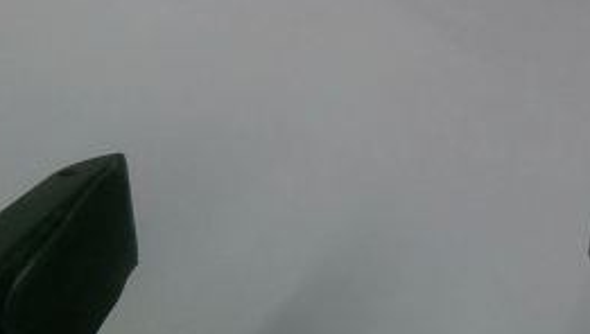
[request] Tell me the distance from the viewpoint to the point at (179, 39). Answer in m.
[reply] 0.258 metres.
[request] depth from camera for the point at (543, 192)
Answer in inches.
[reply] 8.0 inches.
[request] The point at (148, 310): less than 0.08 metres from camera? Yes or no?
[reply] No.
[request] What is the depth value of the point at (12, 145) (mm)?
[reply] 202 millimetres.
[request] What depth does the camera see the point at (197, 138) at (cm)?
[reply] 21.1 centimetres.
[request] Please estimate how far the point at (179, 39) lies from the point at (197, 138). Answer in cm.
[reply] 7.5 centimetres.
